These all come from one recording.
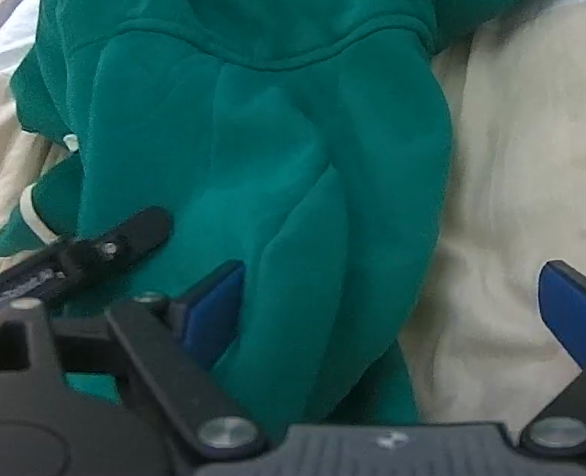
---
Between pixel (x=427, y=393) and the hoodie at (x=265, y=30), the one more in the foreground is pixel (x=427, y=393).
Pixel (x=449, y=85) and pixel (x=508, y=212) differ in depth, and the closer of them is pixel (x=508, y=212).
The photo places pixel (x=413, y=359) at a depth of 8 inches.
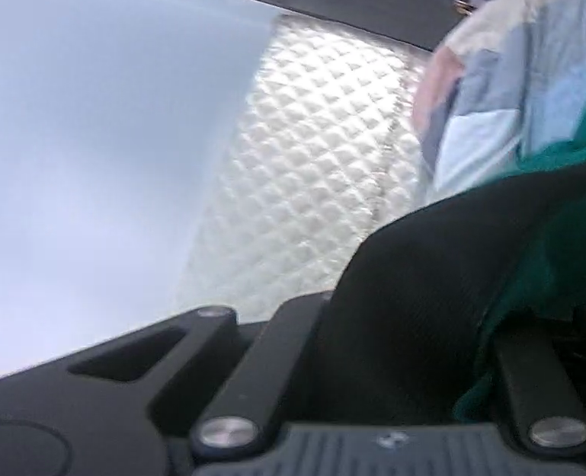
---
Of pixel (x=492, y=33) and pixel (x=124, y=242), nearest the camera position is pixel (x=492, y=33).
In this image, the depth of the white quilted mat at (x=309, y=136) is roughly 48 inches.
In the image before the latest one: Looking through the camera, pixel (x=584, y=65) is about 8 inches away.
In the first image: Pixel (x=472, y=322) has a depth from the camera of 7 inches.
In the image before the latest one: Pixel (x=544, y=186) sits 8 inches from the camera.
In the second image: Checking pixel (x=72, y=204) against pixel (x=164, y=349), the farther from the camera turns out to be pixel (x=72, y=204).
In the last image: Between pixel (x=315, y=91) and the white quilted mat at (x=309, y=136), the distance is 5 inches.
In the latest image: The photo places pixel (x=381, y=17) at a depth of 56 inches.
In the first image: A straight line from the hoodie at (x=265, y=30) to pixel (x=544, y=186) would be 6 inches long.
